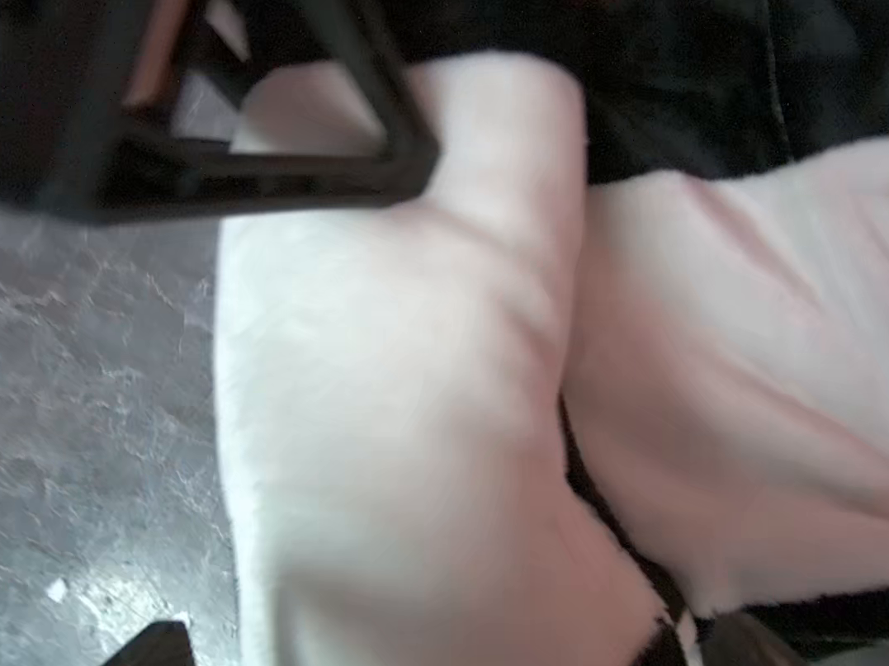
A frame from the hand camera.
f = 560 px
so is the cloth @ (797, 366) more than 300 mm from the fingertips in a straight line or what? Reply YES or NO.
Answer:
NO
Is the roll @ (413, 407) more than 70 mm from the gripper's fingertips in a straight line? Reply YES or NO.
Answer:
NO
